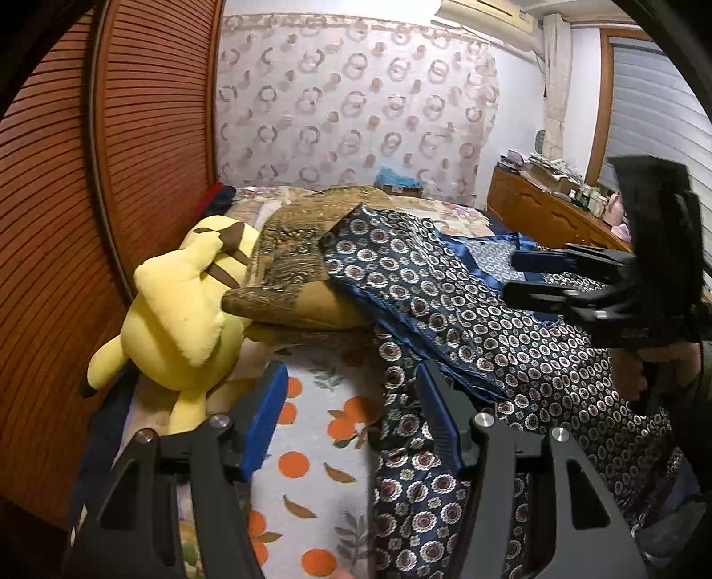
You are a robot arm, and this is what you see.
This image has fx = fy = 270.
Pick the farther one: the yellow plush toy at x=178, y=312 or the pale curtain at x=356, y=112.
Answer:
The pale curtain
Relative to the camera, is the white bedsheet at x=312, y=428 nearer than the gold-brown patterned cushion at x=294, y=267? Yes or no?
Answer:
Yes
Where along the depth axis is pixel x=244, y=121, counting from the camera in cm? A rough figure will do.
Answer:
About 160 centimeters
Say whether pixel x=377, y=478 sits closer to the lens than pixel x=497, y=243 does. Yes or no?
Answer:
Yes
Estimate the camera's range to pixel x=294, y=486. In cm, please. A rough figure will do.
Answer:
About 15 centimeters
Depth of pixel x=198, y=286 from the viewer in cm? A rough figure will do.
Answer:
About 40 centimeters
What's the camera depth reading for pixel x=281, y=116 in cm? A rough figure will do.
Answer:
About 163 centimeters
